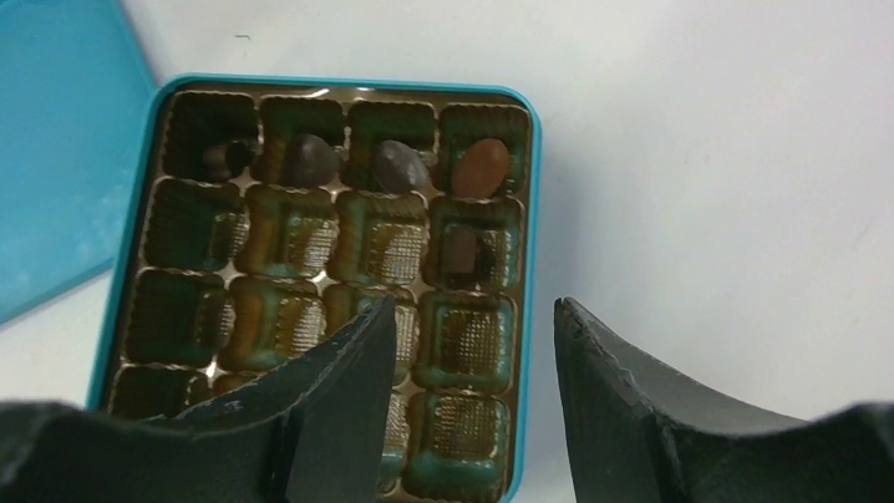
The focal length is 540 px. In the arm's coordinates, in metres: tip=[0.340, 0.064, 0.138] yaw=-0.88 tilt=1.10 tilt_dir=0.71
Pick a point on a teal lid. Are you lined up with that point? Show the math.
Teal lid: at (54, 84)
Spot straight below the gripper: (483, 331)
Gap right in the image ≈ -0.253 m
Gap up in the image ≈ 0.144 m
Image right, in the arm's axes = (cos(yaw), sin(yaw)) = (cos(-0.88), sin(-0.88)) = (0.637, -0.771)
Image up, in the arm's axes = (-sin(yaw), cos(yaw)) = (0.771, 0.637)
Move = gap right × image right + gap up × image up = -0.253 × (0.637, -0.771) + 0.144 × (0.771, 0.637) = (-0.050, 0.287) m
Goal = tip + move = (0.340, 0.064) + (-0.050, 0.287) = (0.290, 0.351) m
Length of the move = √((-0.050)² + 0.287²) = 0.291 m
Lined up (within 0.02 m)? 0.291 ≥ 0.02, so no
